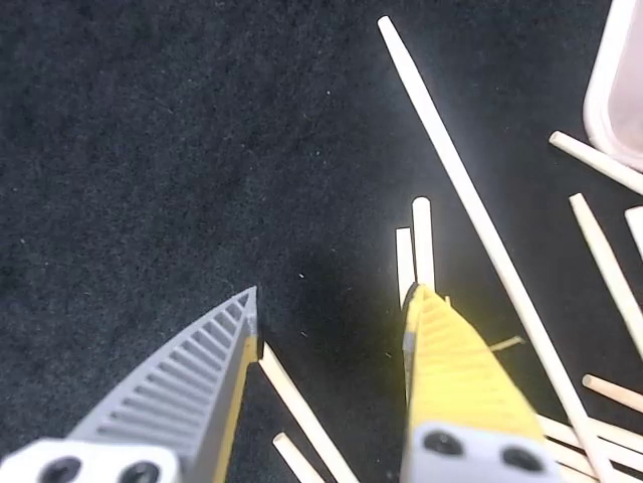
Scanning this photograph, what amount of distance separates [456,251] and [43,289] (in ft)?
0.454

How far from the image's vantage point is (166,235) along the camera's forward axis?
0.501 feet

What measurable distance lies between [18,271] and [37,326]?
0.019m

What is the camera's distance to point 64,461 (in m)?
0.069

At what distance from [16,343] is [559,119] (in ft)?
0.652

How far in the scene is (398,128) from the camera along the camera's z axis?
0.158 meters

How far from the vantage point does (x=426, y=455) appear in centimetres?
7.6

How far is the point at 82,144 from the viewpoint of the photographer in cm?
15.2

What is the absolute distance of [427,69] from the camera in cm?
15.9

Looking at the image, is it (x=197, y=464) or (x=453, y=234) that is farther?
(x=453, y=234)

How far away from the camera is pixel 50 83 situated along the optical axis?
15.2 cm

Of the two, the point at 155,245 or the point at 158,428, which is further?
the point at 155,245

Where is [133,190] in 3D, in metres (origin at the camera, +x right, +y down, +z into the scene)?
(-0.059, -0.015, 0.153)

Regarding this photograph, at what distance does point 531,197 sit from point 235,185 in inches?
4.05

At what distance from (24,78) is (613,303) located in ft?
0.708

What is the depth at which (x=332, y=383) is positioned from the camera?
6.10 inches

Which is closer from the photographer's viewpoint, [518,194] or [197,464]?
[197,464]

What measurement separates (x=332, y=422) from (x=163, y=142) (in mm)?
110

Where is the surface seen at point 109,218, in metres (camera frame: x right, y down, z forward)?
(-0.067, -0.006, 0.152)

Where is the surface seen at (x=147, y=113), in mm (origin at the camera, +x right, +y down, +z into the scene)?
(-55, -41, 154)

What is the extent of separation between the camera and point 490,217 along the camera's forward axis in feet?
0.523
